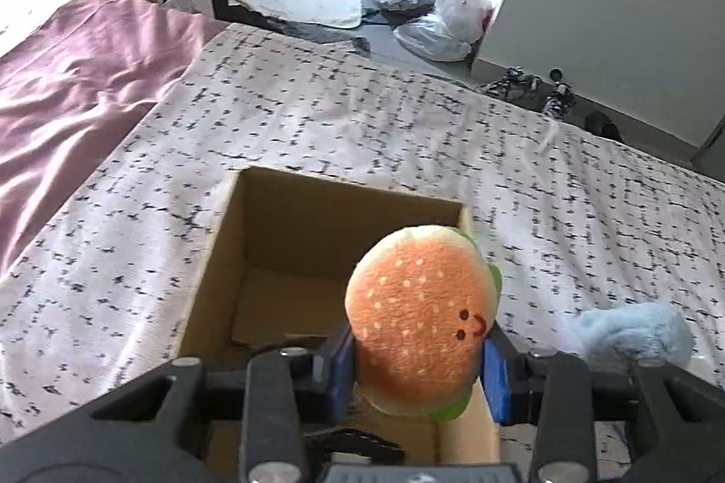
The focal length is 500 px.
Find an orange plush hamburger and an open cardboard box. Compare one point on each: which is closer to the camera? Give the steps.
Orange plush hamburger: at (419, 311), depth ≈ 12.4 cm
Open cardboard box: at (293, 228), depth ≈ 32.1 cm
Compare the depths: 12.4 < 32.1
Answer: orange plush hamburger
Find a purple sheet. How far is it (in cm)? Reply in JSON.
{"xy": [22, 122], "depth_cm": 37.3}
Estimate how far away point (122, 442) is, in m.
0.06
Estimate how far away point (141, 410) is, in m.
0.08
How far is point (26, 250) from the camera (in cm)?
28.8
